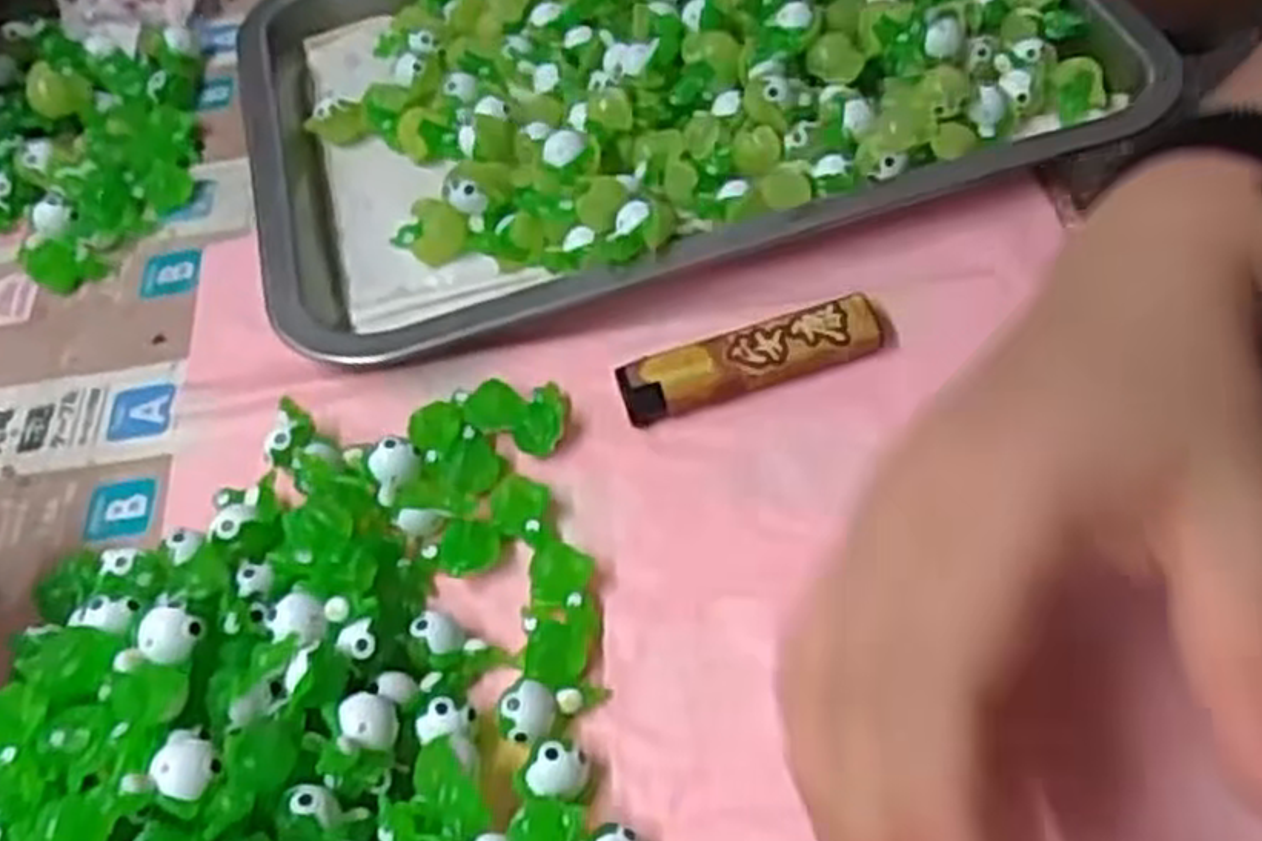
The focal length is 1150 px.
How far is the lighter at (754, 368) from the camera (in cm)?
34.6
